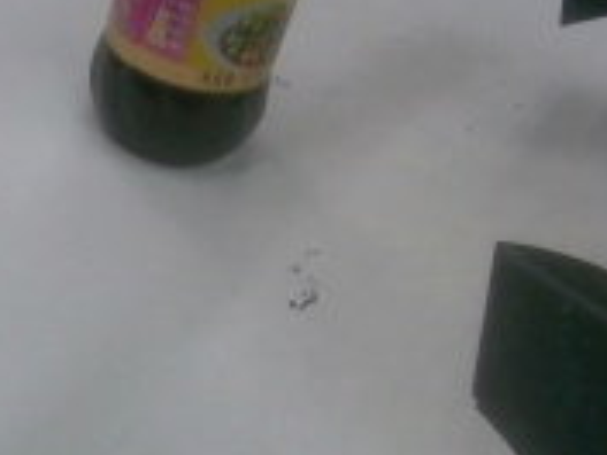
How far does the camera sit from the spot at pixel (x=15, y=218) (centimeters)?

about 22.5 centimeters

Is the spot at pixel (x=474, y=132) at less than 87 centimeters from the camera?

yes

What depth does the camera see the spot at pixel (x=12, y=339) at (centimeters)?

about 19.3 centimeters

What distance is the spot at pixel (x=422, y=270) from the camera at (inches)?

about 10.9 inches

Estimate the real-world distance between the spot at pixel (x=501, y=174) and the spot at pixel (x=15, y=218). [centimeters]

about 21.0 centimeters

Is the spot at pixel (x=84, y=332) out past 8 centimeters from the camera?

yes

